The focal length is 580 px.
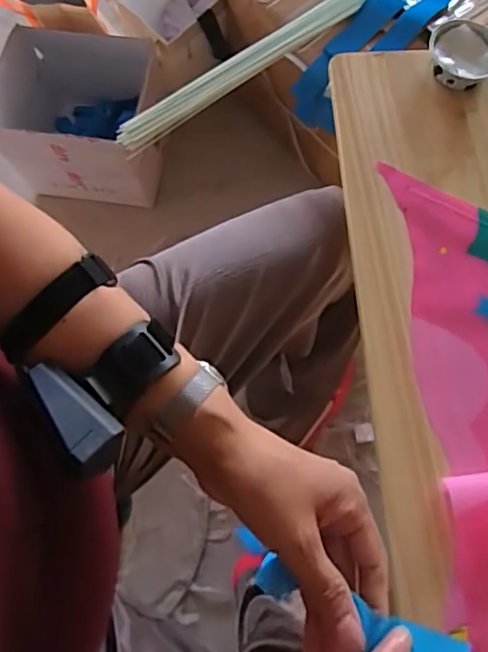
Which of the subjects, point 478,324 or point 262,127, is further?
point 262,127

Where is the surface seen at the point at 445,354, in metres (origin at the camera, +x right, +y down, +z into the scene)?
(0.191, 0.022, 0.554)

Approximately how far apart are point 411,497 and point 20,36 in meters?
0.963

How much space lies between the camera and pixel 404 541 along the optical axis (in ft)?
1.798

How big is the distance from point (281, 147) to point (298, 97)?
24.6cm

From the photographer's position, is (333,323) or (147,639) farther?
(333,323)

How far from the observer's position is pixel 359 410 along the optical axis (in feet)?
3.557

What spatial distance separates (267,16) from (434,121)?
0.448m

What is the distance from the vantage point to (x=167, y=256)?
0.602 m

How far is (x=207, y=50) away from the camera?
1.028 meters

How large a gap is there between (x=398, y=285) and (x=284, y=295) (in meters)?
0.119

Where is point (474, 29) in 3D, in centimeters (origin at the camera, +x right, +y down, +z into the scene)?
(26.8, -34.1, 59.3)

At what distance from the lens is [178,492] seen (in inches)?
42.48

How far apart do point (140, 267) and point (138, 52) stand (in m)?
0.591

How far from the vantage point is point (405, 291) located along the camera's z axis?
1.835 feet

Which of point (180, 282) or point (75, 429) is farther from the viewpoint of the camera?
point (180, 282)

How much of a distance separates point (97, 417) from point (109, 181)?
804mm

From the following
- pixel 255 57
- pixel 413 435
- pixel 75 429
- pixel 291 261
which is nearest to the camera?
pixel 75 429

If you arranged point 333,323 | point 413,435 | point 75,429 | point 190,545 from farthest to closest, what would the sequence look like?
point 190,545, point 333,323, point 413,435, point 75,429

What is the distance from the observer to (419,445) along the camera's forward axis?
546 mm

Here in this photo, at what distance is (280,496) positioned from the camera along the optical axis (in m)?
0.372

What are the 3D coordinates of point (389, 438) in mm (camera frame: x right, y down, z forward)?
(135, 93, 558)

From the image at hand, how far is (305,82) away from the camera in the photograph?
2.854 feet
